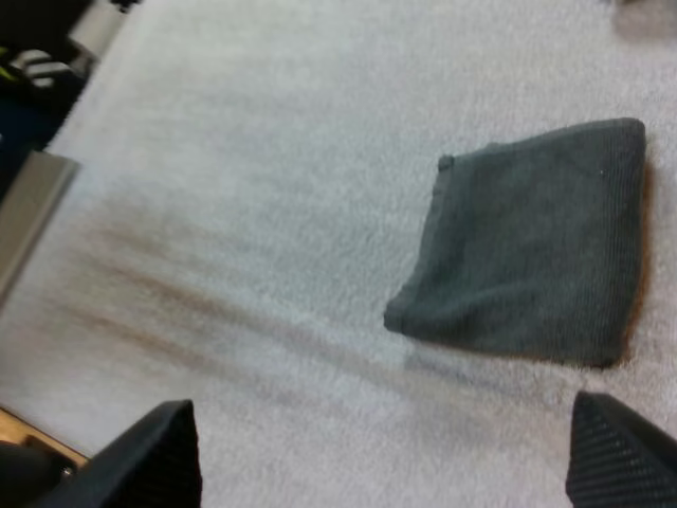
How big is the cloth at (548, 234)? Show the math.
Real span: about 14.4 cm
Endpoints: (426, 219), (642, 246)
Span in pixels = sqrt((642 - 426)^2 + (246 - 219)^2) = 218 px
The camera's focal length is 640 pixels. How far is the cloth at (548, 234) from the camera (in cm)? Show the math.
Distance from the camera = focal length * real span / span in pixels = 640 * 14.4 / 218 = 42.3 cm
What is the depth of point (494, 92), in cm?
49.4
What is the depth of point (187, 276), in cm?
56.2
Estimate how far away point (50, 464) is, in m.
0.490
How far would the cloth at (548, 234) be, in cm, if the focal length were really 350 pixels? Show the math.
Distance from the camera = focal length * real span / span in pixels = 350 * 14.4 / 218 = 23.1 cm
